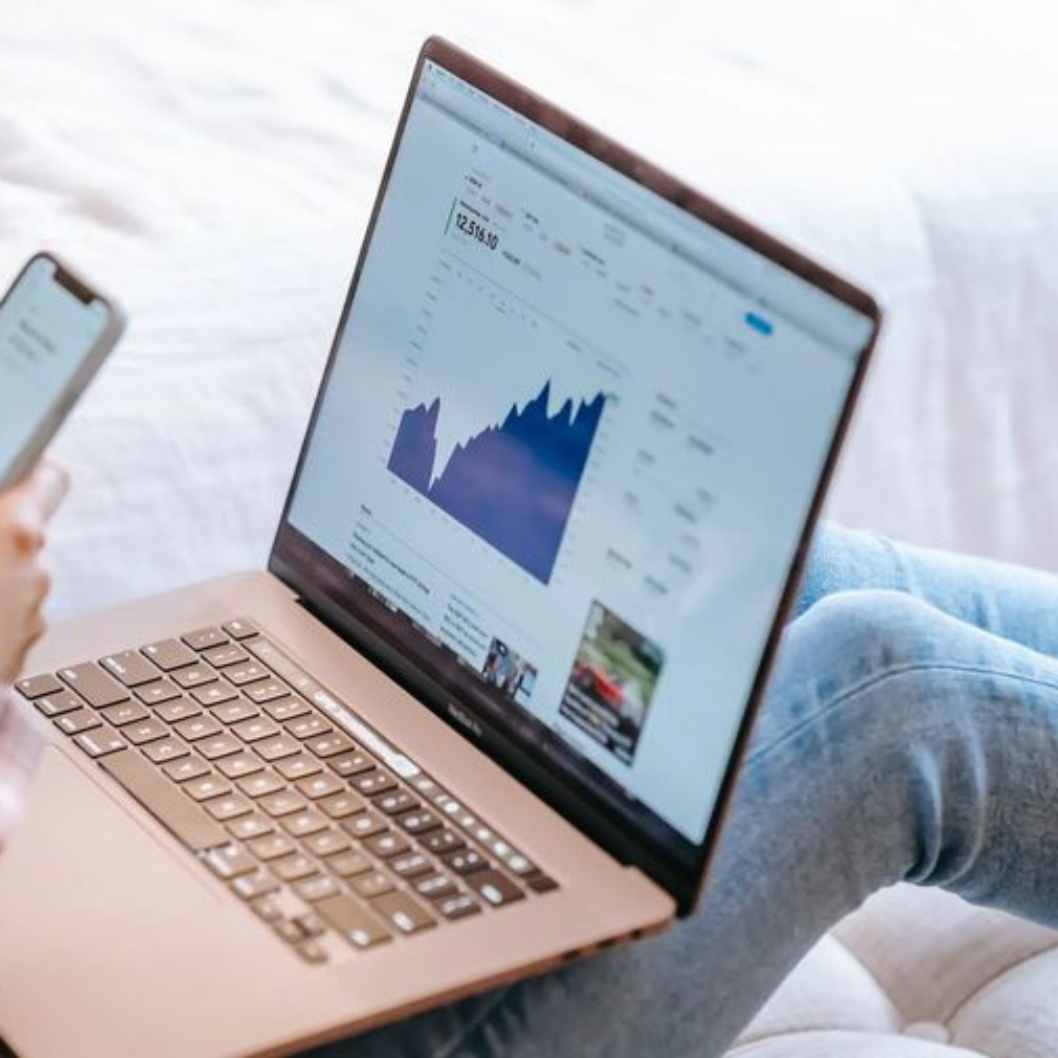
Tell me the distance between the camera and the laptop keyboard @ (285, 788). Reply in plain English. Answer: In this image, the depth of the laptop keyboard @ (285, 788) is roughly 112.2cm.
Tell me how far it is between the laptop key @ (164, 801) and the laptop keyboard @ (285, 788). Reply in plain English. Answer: The estimated distance from the laptop keyboard @ (285, 788) to the laptop key @ (164, 801) is 4.8cm.
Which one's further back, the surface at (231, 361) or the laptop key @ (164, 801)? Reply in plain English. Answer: Of the surface at (231, 361) and the laptop key @ (164, 801), the more distant from the viewpoint is the surface at (231, 361).
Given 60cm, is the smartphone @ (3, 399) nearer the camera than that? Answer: No
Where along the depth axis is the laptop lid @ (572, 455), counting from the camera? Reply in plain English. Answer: The camera depth at the laptop lid @ (572, 455) is 110.7cm.
